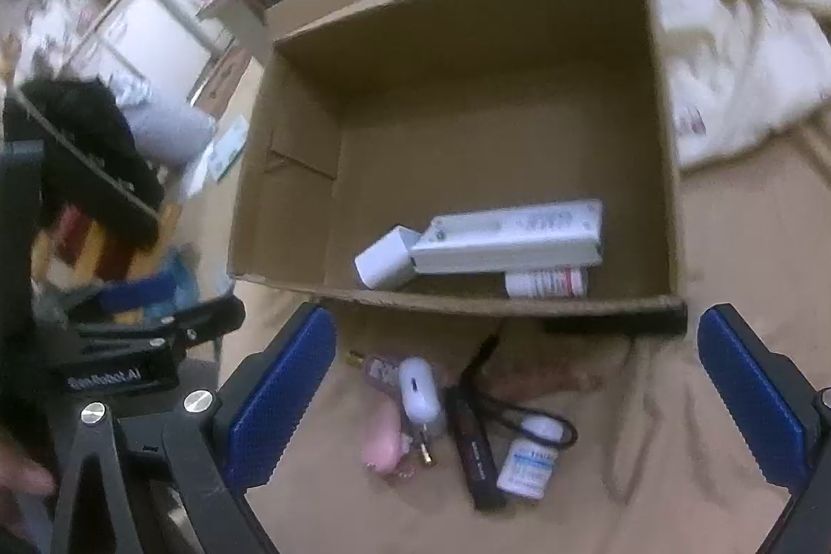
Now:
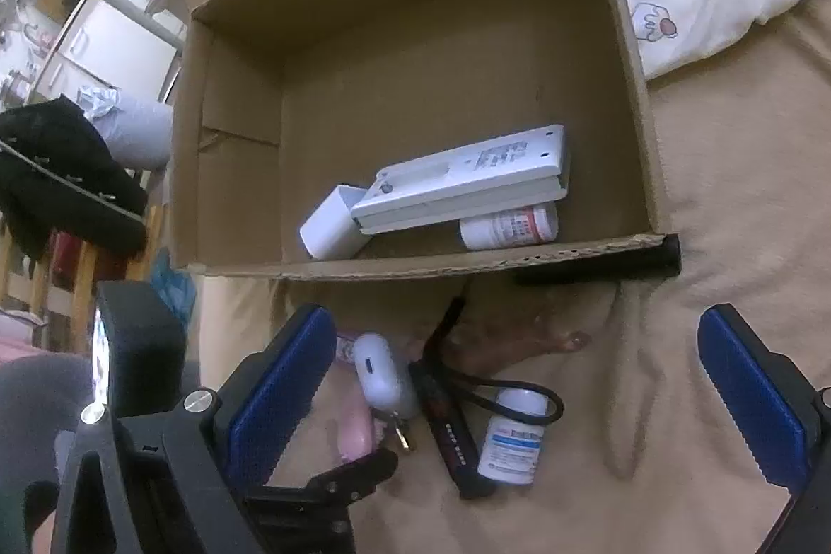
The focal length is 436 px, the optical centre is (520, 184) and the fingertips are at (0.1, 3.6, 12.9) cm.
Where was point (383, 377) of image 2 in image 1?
[424, 397]
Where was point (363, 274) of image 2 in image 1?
[410, 306]
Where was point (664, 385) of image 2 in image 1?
[663, 424]
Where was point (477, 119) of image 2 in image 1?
[527, 186]
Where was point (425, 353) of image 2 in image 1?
[461, 380]
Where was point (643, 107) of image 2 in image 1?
[676, 190]
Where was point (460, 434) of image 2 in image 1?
[482, 451]
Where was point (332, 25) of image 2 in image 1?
[400, 79]
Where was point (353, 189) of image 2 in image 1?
[410, 232]
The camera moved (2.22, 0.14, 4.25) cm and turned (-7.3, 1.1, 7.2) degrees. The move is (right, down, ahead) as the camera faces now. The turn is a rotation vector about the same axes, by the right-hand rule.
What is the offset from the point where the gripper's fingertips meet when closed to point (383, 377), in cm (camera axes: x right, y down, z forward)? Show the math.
Match in image 1: (424, 397)
Lens distortion: too large to triangulate
Depth by eye ≈ 18.7 cm
Right of the camera ≈ -6.6 cm
Down from the camera ≈ 9.2 cm
From the fingertips = (right, down, depth) - fingertips = (-6.6, 9.2, 18.7) - (0.1, 3.6, 12.9) = (-6.7, 5.6, 5.8) cm
Between the fingers? no
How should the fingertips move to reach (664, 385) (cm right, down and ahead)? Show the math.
Match in image 1: (663, 424)
Lens distortion: too large to triangulate
Depth by eye ≈ 17.9 cm
Right of the camera ≈ 6.7 cm
Down from the camera ≈ 9.3 cm
From the fingertips = (right, down, depth) - fingertips = (6.7, 9.3, 17.9) - (0.1, 3.6, 12.9) = (6.6, 5.7, 5.0) cm
Between the fingers? no
